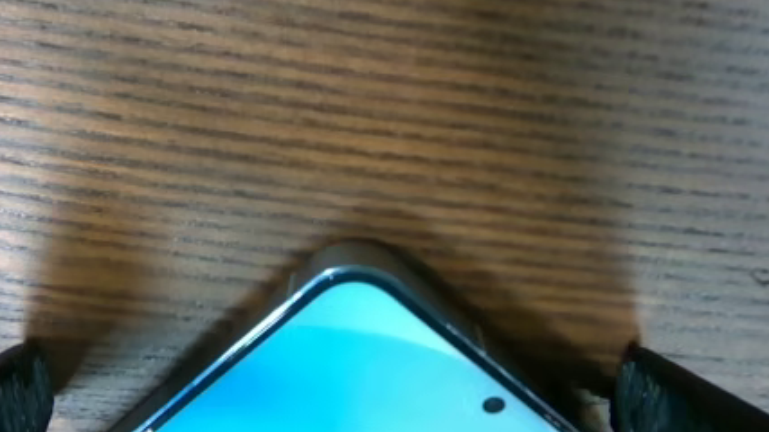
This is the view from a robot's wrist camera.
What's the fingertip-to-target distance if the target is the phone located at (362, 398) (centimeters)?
0.6cm
